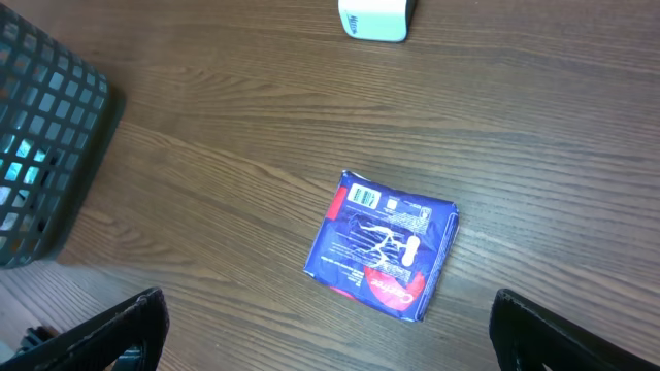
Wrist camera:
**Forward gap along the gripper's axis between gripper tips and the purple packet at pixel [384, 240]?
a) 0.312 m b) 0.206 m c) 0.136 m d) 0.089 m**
b) 0.206 m

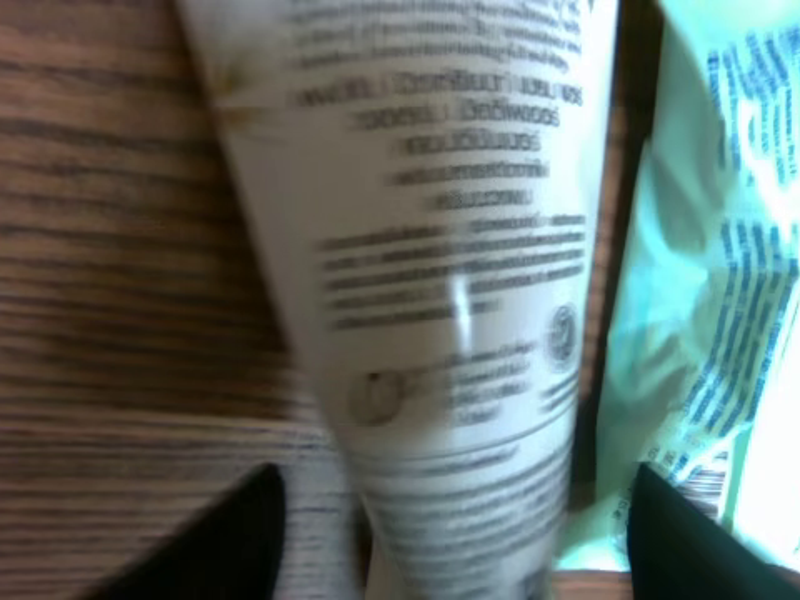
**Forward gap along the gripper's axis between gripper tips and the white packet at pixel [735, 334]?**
0.012 m.

